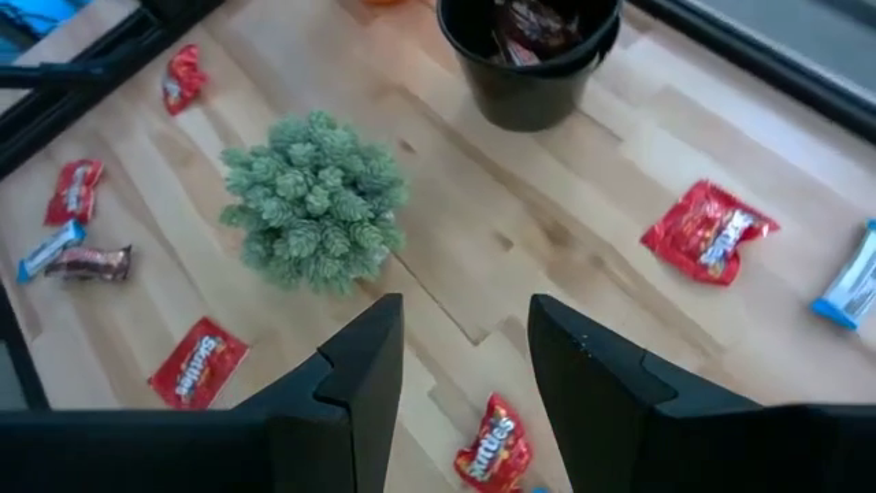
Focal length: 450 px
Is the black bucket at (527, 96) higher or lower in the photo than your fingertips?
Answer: higher
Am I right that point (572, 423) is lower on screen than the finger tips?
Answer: yes
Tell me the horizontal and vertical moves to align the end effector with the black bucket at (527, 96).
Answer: 6.5 centimeters right, then 4.0 centimeters up
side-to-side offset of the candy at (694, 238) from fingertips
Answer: 20.3 centimeters right
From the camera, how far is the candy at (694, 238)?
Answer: 36.6 centimeters
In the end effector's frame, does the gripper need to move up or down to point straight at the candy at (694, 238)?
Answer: down
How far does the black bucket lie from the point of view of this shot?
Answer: 36.9 centimeters
